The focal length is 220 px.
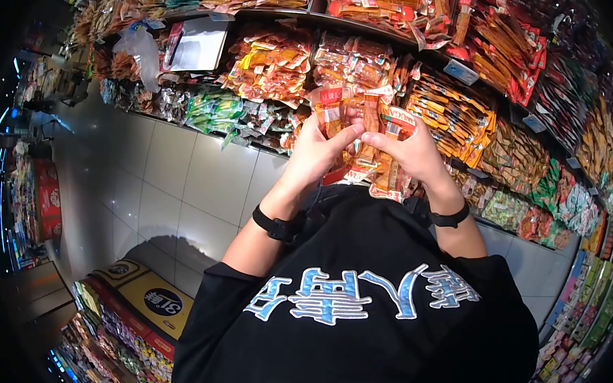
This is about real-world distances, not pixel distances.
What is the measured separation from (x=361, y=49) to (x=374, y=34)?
59mm

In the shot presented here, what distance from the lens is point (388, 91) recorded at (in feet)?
0.835

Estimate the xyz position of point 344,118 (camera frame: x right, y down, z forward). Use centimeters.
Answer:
(5.4, -10.4, 29.6)

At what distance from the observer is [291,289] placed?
232 mm

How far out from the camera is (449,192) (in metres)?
0.259

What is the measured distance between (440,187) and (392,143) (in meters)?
0.091

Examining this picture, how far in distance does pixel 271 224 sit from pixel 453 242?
0.302m

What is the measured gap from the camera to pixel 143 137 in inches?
63.32

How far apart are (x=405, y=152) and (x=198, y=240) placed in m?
1.817

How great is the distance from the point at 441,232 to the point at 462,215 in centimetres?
5.3

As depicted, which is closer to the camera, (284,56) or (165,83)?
(284,56)

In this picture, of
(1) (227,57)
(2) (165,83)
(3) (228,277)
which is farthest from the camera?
(2) (165,83)

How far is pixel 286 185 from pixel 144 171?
2.078 m

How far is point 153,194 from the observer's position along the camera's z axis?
1.661 metres

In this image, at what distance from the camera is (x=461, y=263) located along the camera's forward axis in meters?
0.283

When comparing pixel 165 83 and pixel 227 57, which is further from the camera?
pixel 165 83

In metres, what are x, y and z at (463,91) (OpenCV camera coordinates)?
(0.425, -0.270, 0.432)

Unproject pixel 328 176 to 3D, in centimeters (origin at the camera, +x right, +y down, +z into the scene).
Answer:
(3.5, -2.3, 34.1)

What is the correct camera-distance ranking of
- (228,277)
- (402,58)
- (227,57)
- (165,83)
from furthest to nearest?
1. (165,83)
2. (227,57)
3. (402,58)
4. (228,277)

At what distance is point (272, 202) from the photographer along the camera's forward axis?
300 millimetres

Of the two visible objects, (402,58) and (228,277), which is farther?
(402,58)

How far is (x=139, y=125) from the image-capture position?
1.599 meters

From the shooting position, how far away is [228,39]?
0.550 metres
